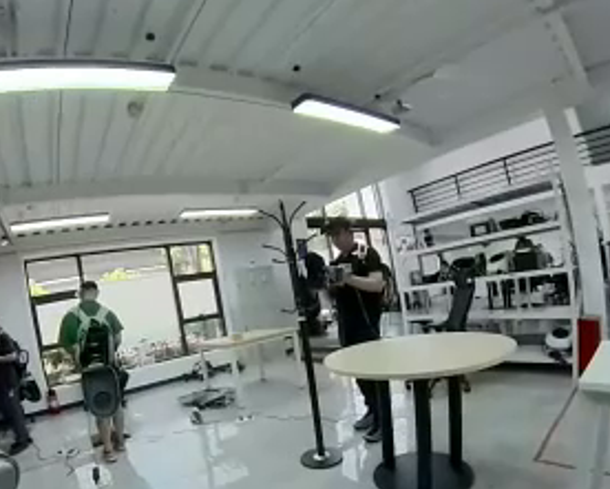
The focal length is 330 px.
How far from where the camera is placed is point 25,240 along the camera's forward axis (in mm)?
4277

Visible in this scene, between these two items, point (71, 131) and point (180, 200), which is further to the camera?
point (180, 200)

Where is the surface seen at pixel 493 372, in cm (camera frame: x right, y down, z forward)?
(207.9, 122.9, 331.9)

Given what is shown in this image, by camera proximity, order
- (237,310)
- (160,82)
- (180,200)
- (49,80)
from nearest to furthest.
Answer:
(49,80), (160,82), (180,200), (237,310)

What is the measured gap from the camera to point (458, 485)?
4.659 ft

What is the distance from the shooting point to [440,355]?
150.1cm

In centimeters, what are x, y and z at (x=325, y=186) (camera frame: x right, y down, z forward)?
(33.7, -90.6, 552.8)

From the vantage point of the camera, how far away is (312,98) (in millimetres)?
2500

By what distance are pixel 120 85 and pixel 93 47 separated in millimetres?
437

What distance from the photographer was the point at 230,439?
2.39 m

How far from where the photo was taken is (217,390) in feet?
11.56

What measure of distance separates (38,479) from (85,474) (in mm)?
445

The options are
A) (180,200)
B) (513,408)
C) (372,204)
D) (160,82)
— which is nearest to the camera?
(160,82)

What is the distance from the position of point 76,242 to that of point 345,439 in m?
5.08

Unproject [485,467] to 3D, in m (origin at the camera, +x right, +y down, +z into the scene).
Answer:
(1.085, 1.144, 1.558)

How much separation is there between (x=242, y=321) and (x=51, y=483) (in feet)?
14.12

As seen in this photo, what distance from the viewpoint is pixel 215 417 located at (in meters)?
2.99

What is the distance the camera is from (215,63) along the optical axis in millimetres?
2329

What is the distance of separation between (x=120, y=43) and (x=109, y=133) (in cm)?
110.3

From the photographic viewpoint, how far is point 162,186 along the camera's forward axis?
152.61 inches

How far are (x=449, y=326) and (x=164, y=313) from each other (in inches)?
176.66

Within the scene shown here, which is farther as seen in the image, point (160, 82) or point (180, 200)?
point (180, 200)

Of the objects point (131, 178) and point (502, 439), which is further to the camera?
point (131, 178)
